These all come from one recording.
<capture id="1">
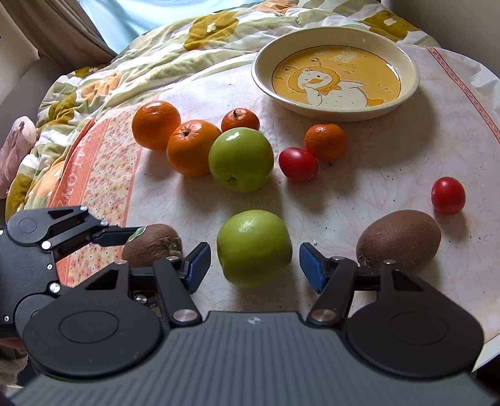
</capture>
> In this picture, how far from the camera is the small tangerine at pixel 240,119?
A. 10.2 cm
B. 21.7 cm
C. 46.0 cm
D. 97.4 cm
B
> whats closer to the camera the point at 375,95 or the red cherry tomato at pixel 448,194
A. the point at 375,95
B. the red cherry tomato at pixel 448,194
B
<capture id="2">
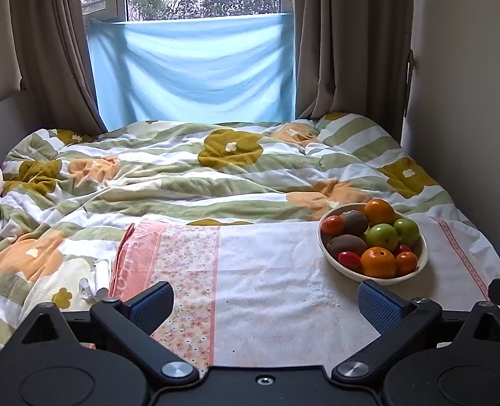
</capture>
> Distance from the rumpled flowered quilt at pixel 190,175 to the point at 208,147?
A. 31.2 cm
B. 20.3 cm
B
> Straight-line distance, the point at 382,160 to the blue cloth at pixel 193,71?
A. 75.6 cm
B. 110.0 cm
B
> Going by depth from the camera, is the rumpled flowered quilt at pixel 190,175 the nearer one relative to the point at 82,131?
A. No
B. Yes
B
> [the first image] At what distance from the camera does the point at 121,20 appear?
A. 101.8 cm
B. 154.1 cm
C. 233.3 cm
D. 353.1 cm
A
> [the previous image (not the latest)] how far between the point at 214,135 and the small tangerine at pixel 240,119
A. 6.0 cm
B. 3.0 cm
B
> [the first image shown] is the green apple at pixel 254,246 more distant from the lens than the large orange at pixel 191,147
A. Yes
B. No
B
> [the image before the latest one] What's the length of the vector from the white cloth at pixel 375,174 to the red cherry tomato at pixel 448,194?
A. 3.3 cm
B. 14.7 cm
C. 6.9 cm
C
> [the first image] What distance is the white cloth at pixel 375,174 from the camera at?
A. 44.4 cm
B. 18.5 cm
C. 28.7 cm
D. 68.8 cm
B
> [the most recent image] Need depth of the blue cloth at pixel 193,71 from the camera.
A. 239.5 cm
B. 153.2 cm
B
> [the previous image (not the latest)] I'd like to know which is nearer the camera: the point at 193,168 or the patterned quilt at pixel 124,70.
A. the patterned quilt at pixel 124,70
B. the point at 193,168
B
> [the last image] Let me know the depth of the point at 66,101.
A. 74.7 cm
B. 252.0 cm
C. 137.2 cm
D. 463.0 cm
C
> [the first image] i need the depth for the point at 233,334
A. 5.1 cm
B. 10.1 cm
A
